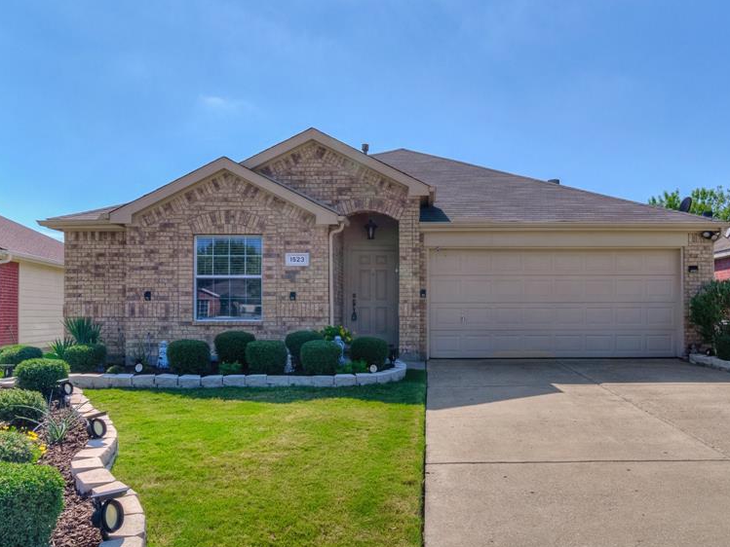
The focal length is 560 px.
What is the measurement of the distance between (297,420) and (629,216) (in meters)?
8.64

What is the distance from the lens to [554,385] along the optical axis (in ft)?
28.0

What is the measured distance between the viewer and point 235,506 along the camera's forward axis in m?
3.98

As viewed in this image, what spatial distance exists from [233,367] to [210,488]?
5.04 meters

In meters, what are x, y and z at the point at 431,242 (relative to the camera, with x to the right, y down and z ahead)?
(1.37, -0.63, 11.46)

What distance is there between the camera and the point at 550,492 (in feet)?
14.0

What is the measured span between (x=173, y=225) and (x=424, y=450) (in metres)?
7.38

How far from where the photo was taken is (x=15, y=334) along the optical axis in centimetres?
1488

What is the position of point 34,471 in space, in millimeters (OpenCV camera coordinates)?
(-1820, 1093, 3170)

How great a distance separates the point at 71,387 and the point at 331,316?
475cm

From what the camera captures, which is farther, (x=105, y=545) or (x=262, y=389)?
(x=262, y=389)

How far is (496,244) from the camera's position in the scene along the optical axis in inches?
453

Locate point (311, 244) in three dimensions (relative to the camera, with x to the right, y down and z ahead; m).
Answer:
(-1.00, -0.54, 10.54)

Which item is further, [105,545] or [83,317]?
[83,317]

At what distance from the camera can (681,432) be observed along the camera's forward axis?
19.2 ft

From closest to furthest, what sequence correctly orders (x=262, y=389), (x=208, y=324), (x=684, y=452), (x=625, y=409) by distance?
(x=684, y=452) < (x=625, y=409) < (x=262, y=389) < (x=208, y=324)

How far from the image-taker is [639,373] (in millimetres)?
9703

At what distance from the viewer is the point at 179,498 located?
4112 millimetres

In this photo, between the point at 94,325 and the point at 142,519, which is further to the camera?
the point at 94,325

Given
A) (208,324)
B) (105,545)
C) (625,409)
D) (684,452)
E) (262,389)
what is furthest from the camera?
(208,324)

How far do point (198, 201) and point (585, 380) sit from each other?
764cm

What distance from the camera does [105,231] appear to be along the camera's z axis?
37.9 ft

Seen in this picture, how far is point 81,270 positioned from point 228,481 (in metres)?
8.68
